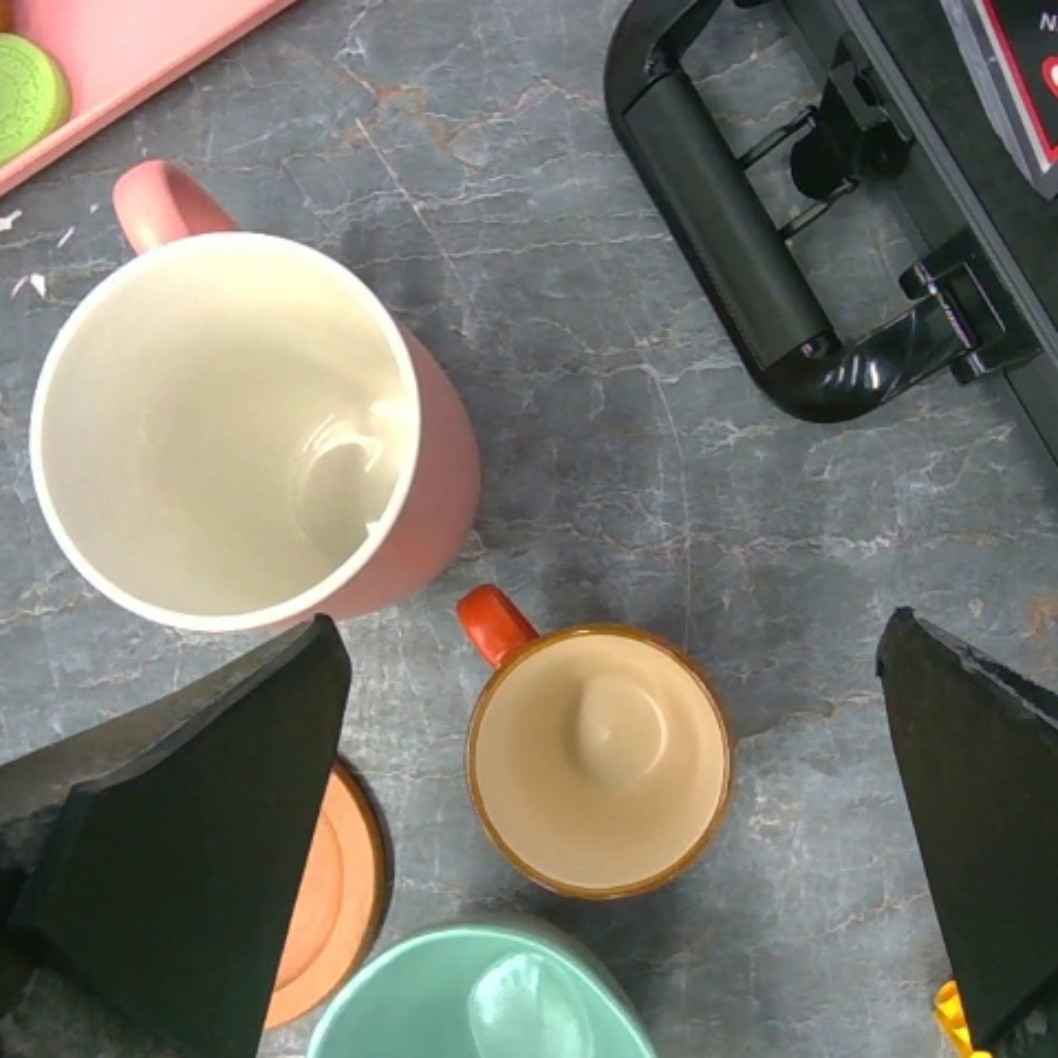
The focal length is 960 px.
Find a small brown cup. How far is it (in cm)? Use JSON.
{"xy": [600, 761], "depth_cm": 27.7}
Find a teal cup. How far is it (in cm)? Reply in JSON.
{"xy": [474, 1003], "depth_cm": 27.5}
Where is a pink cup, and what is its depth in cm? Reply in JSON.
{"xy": [232, 430], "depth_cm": 24.8}
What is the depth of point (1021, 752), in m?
0.098
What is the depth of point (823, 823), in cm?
27.6
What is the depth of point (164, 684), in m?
0.293
